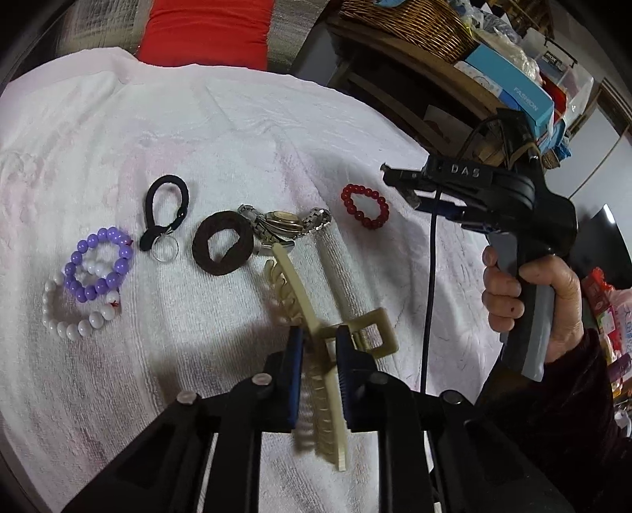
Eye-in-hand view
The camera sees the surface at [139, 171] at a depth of 5.9 inches.
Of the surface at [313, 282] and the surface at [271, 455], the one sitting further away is the surface at [313, 282].
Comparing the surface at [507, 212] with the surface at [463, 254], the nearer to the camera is the surface at [507, 212].
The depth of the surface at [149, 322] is 4.4 inches.
